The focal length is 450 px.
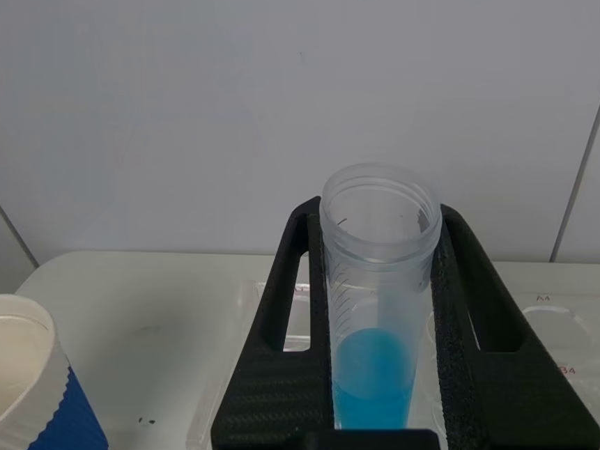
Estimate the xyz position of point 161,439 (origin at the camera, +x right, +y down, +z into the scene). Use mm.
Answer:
(-77, 120, 256)

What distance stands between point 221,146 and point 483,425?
0.845 feet

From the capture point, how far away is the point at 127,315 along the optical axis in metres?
0.330

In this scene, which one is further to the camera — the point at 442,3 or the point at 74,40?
the point at 74,40

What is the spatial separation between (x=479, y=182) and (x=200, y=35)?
0.188 m

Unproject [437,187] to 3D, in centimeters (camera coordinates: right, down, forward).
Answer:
(9.1, -2.4, 28.8)

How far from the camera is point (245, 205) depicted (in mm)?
325

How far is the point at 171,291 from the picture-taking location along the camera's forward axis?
34.6 centimetres

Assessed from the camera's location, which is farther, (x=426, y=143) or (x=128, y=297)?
(x=128, y=297)

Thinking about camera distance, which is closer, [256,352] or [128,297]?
[256,352]

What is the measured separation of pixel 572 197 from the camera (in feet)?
0.909

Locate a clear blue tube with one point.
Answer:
(377, 307)

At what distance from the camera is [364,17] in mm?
230

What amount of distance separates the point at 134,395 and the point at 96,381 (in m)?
0.028

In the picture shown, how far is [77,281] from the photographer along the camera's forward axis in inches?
13.98

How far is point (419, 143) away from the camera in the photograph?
0.270m

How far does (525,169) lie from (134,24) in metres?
0.243

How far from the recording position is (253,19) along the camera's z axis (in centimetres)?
24.0
